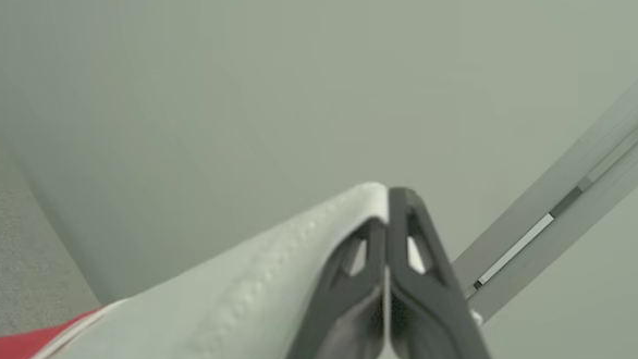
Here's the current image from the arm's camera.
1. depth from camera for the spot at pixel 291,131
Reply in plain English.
The estimated depth of the spot at pixel 291,131 from the camera is 643mm.
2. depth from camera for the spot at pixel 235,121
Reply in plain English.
The estimated depth of the spot at pixel 235,121 from the camera is 678mm.
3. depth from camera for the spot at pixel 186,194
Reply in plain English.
The estimated depth of the spot at pixel 186,194 from the camera is 714mm.
